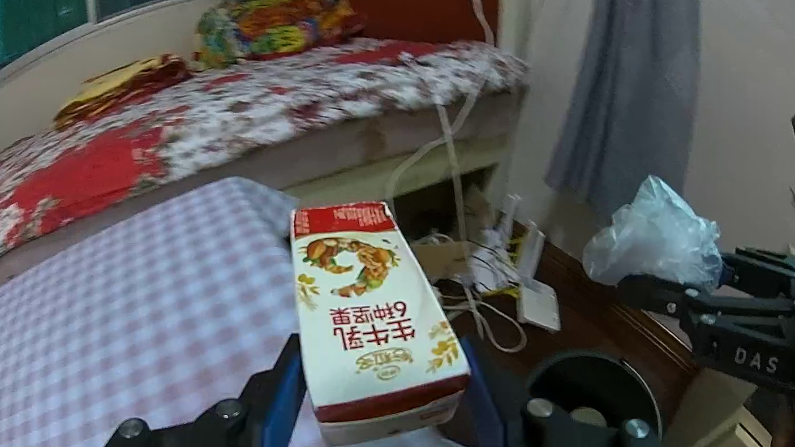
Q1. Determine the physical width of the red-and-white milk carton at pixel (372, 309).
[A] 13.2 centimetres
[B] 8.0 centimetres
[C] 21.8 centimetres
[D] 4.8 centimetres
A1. D

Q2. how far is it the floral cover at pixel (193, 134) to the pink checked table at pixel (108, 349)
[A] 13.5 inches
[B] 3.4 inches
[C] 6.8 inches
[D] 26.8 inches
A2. A

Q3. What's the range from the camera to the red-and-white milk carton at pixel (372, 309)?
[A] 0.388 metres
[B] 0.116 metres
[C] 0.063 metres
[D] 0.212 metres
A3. B

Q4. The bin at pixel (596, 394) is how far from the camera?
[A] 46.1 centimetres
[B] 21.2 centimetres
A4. A

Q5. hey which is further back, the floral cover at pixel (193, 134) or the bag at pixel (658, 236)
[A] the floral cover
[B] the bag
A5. A

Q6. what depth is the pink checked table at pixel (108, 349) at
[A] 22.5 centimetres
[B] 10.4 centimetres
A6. A

